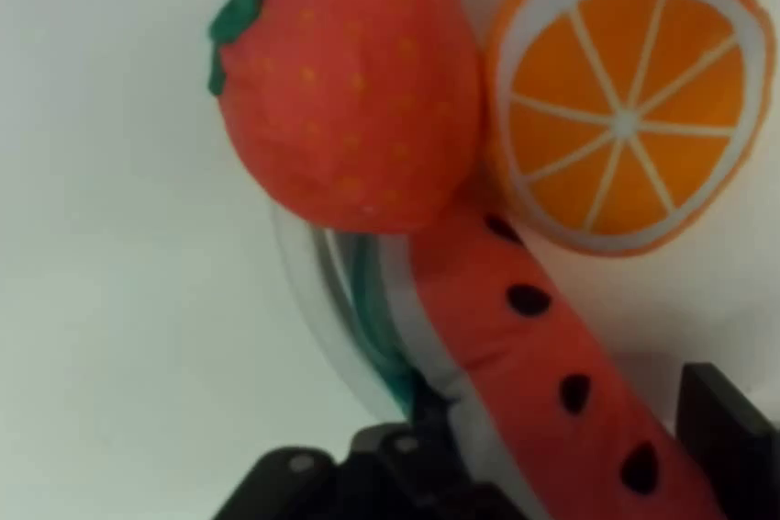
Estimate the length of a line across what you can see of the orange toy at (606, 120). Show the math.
Real span ≈ 5.1 cm
Edges: (490, 120), (763, 120)
Span in the image = 763 − 490 = 273 px
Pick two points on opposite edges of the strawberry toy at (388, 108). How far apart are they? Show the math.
Real span ≈ 4.6 cm
Edges: (220, 108), (480, 108)
Span in the image = 480 − 220 = 260 px
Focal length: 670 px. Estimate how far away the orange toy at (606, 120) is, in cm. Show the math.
Distance = focal length × real span ÷ span in the image = 670 × 5.1 ÷ 273 = 12.5 cm
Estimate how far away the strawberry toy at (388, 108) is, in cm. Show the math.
Distance = focal length × real span ÷ span in the image = 670 × 4.6 ÷ 260 = 11.9 cm
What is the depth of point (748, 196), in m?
0.155
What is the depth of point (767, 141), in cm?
15.1
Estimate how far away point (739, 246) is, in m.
0.160
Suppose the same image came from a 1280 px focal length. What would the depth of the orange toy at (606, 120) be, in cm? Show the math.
Distance = focal length × real span ÷ span in the image = 1280 × 5.1 ÷ 273 = 23.9 cm
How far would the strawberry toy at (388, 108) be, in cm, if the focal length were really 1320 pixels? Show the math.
Distance = focal length × real span ÷ span in the image = 1320 × 4.6 ÷ 260 = 23.4 cm
